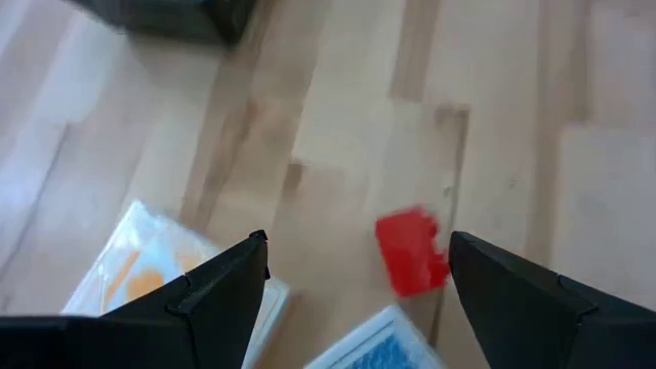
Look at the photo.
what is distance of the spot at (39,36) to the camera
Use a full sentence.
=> Relative to the camera, the spot at (39,36) sits at a depth of 226 millimetres.
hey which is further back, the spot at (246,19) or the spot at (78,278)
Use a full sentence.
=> In this photo, of the spot at (246,19) and the spot at (78,278), the more distant one is the spot at (246,19).
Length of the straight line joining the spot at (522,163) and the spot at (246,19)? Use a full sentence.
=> The estimated distance from the spot at (246,19) to the spot at (522,163) is 176 millimetres.
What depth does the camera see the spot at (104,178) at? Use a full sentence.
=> The z-distance from the camera to the spot at (104,178) is 189 millimetres.
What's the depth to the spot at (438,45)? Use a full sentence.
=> The range from the camera to the spot at (438,45) is 184 millimetres.
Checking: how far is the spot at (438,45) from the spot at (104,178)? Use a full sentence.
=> The segment joining the spot at (438,45) and the spot at (104,178) has a length of 204 millimetres.
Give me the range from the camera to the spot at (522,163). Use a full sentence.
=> In this image, the depth of the spot at (522,163) is roughly 161 millimetres.
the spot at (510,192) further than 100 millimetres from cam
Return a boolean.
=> true
